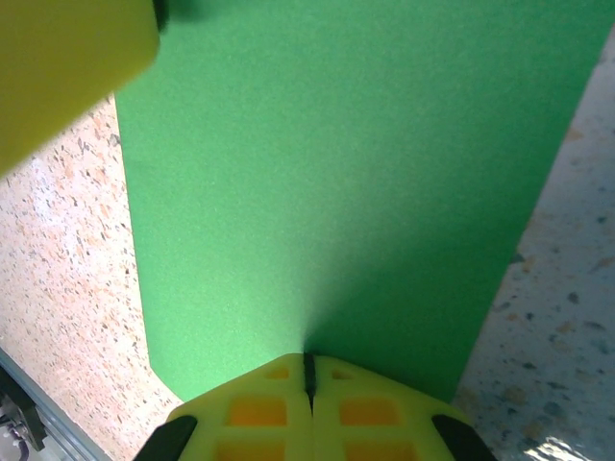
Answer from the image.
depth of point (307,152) 70 mm
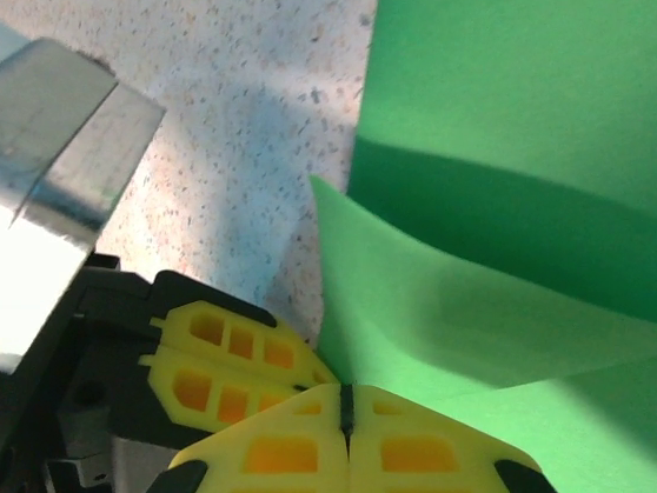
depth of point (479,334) 108 mm
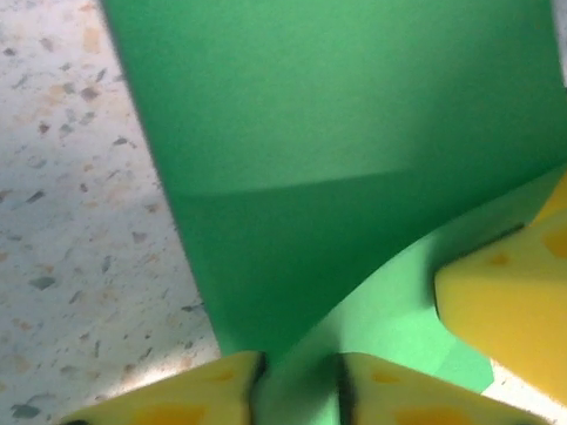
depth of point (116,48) 100 mm
